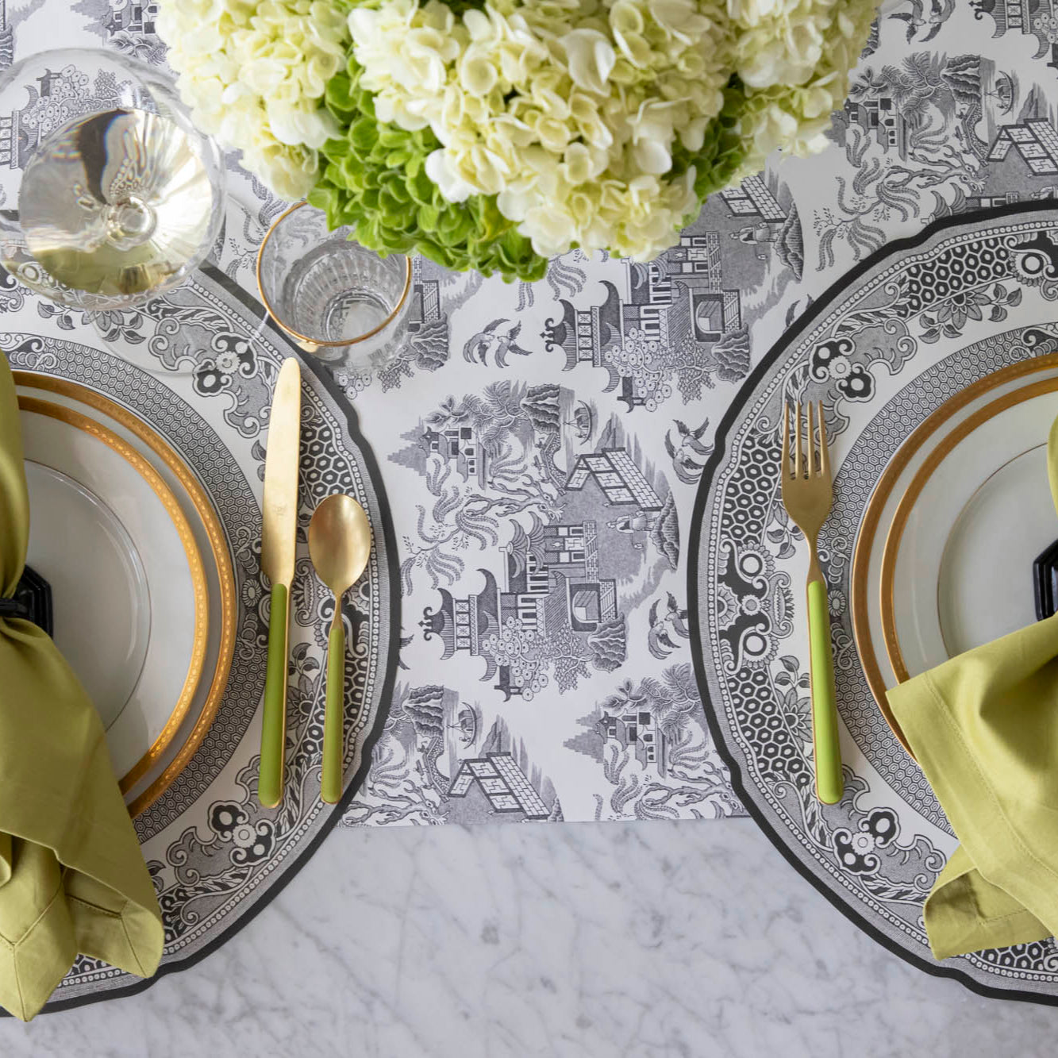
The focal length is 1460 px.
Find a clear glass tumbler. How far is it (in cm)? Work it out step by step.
Pixel: (333, 289)
Edge pixels: (267, 232), (397, 348)
Size in pixels = √((397 − 267)² + (348 − 232)²) = 174 px
Actual size ≈ 8.8 cm
Distance = focal length × actual size ÷ size in pixels = 1460 × 8.8 ÷ 174 = 73.8 cm
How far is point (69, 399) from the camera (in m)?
0.73
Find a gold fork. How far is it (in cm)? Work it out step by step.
Pixel: (810, 518)
Edge pixels: (798, 401), (832, 801)
Size in pixels = √((832 − 798)² + (801 − 401)²) = 401 px
Actual size ≈ 19.8 cm
Distance = focal length × actual size ÷ size in pixels = 1460 × 19.8 ÷ 401 = 72.1 cm
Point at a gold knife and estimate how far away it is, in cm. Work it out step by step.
Pixel: (279, 569)
Edge pixels: (270, 807), (286, 359)
Size in pixels = √((286 − 270)² + (807 − 359)²) = 448 px
Actual size ≈ 22.5 cm
Distance = focal length × actual size ÷ size in pixels = 1460 × 22.5 ÷ 448 = 73.3 cm
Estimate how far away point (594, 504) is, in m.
0.74
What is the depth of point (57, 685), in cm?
69.3
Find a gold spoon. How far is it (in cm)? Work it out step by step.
Pixel: (339, 575)
Edge pixels: (330, 802), (340, 495)
Size in pixels = √((340 − 330)² + (802 − 495)²) = 307 px
Actual size ≈ 15.4 cm
Distance = focal length × actual size ÷ size in pixels = 1460 × 15.4 ÷ 307 = 73.2 cm
